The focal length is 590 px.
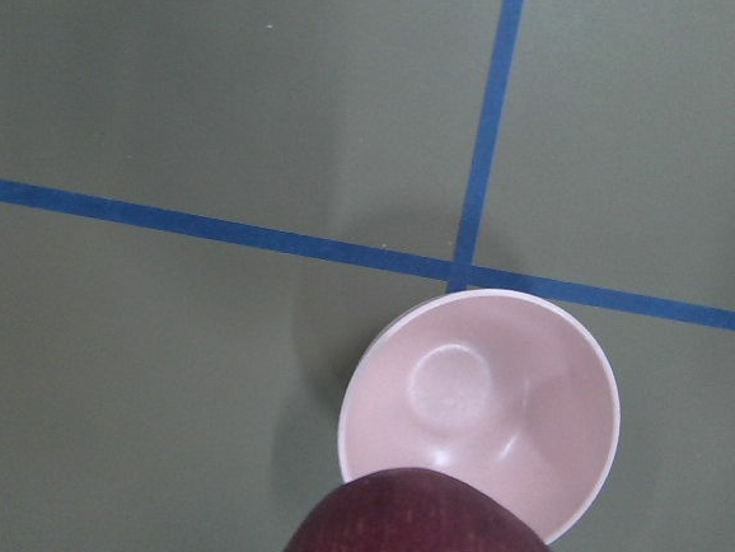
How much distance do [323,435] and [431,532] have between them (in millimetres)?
163

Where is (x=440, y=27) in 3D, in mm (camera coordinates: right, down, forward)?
(35, -119, 282)

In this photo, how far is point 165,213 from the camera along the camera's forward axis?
0.920ft

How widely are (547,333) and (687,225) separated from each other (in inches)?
4.37

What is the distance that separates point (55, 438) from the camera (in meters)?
0.289

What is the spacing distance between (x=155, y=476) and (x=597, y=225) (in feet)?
0.847

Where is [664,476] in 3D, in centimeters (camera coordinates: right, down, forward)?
(16.5, 11.2, 32.7)

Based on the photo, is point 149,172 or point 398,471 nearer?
point 398,471

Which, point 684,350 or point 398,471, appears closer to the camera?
point 398,471

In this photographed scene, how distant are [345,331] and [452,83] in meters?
0.132

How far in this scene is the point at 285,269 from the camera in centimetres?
29.0

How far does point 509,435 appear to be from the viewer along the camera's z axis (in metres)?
0.294

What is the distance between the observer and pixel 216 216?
0.930 feet

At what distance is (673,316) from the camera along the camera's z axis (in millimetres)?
314

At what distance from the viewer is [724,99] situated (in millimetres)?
301

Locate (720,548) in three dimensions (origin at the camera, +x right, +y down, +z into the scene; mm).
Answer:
(204, 158, 338)

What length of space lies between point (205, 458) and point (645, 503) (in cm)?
24.2

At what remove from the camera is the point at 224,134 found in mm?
279

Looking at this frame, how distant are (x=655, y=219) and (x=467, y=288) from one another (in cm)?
10.5

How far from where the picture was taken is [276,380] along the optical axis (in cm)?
29.7

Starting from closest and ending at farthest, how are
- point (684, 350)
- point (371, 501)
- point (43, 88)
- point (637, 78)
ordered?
1. point (371, 501)
2. point (43, 88)
3. point (637, 78)
4. point (684, 350)

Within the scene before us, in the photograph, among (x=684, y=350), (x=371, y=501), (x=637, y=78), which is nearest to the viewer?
(x=371, y=501)

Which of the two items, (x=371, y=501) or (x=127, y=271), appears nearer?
(x=371, y=501)
